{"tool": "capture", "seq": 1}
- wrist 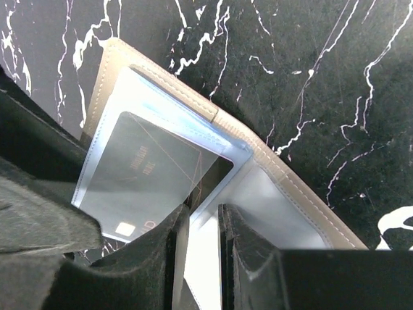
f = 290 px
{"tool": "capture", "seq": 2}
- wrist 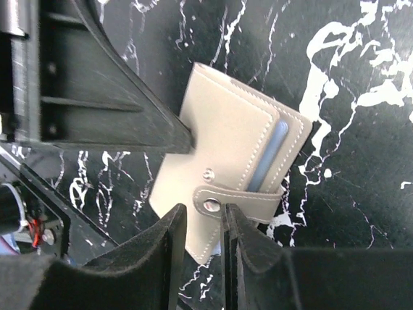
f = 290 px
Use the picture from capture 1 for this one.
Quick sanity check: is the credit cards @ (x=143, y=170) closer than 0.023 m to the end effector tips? nope
